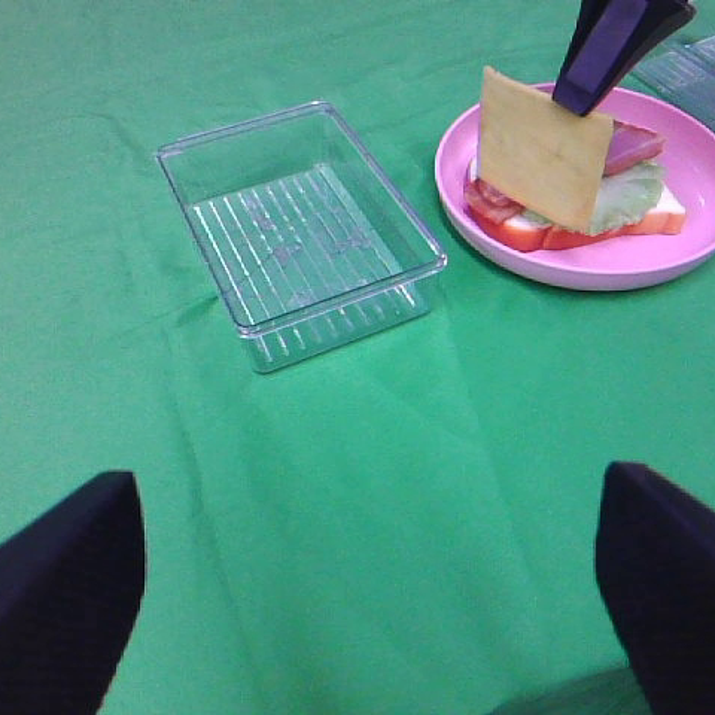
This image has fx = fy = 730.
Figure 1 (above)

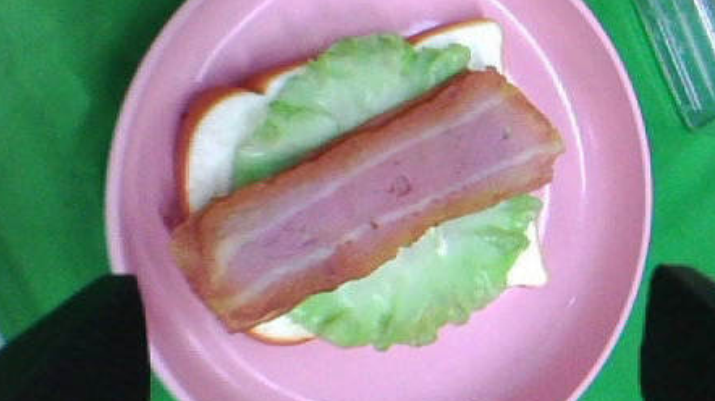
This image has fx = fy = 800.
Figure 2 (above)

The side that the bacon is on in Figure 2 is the right.
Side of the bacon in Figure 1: right.
